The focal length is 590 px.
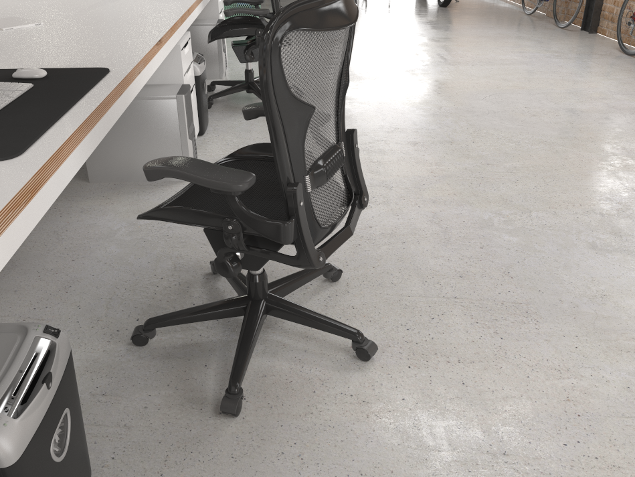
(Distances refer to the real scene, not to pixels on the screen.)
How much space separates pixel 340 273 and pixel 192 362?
2.17ft

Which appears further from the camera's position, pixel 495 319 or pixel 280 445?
pixel 495 319

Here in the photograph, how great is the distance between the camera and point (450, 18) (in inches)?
304

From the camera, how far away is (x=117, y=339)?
6.40 ft

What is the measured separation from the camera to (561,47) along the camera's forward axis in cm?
605

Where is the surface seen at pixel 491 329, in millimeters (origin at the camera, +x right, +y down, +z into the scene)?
(580, 302, 2001)

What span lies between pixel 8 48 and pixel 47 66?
0.42 meters

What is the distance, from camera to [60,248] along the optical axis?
96.9 inches

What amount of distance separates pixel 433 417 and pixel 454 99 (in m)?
3.20

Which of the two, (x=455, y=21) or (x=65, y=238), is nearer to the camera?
(x=65, y=238)

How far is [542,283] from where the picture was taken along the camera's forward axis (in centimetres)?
224

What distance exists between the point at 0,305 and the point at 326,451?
1315 millimetres

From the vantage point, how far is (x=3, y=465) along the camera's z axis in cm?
104

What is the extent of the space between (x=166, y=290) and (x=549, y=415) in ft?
4.40

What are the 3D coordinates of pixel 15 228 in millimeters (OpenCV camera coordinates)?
(-568, -20, 1107)

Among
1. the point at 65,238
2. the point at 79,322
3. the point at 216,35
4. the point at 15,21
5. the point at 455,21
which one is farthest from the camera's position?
the point at 455,21

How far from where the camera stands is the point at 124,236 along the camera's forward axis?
8.37 ft

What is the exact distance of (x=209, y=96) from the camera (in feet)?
13.7

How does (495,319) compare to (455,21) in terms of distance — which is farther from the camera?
(455,21)

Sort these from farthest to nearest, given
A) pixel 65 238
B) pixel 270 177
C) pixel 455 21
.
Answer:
1. pixel 455 21
2. pixel 65 238
3. pixel 270 177

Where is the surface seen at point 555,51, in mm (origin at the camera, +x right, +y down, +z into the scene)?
(2384, -1872, 5882)

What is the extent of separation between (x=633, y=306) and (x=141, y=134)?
2.29 m

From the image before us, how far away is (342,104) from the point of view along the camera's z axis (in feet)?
5.49
